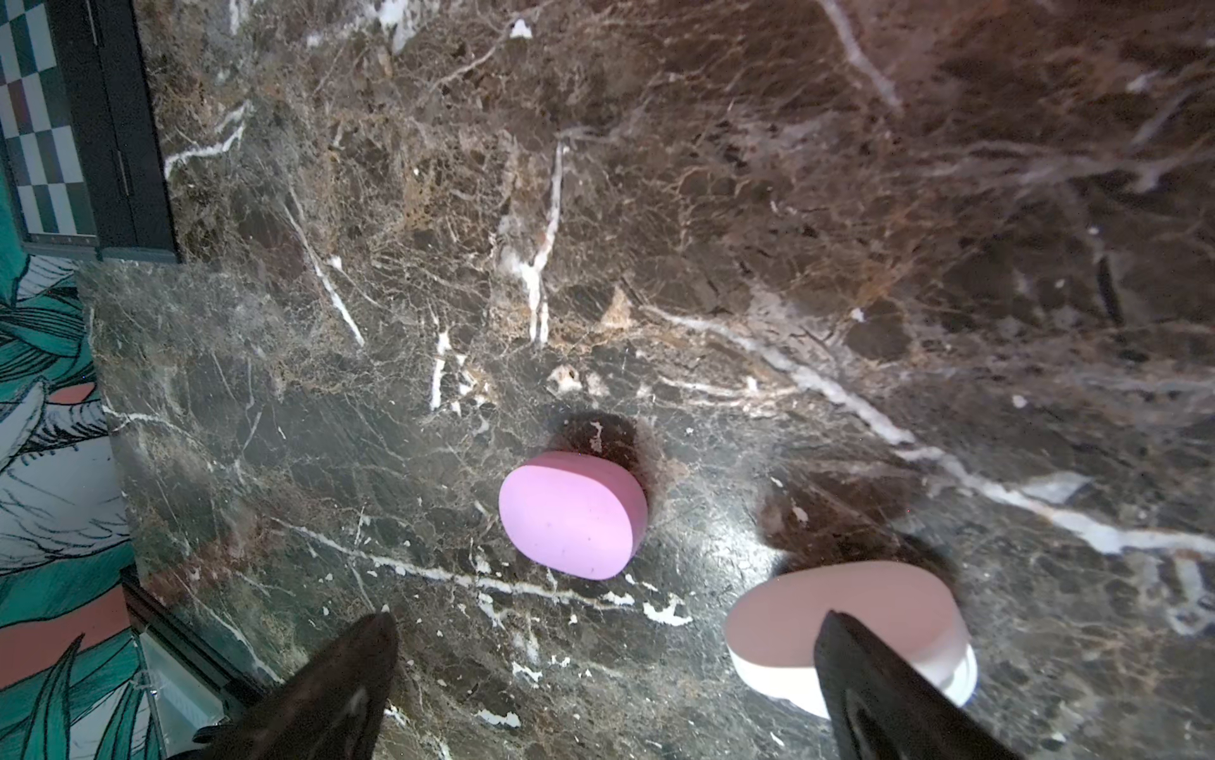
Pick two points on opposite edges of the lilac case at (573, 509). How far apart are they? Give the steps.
Real size ≈ 4.4 cm
Opposite edges: (555, 569), (589, 456)
Size in pixels = √((589 − 555)² + (569 − 456)²) = 118 px
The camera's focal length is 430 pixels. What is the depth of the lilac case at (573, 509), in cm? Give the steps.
Distance = focal length × real size ÷ size in pixels = 430 × 4.4 ÷ 118 = 16.0 cm
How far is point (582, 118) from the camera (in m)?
0.15
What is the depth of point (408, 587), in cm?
25.5
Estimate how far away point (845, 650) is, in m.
0.08
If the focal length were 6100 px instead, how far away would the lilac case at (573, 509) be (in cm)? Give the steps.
Distance = focal length × real size ÷ size in pixels = 6100 × 4.4 ÷ 118 = 227.5 cm
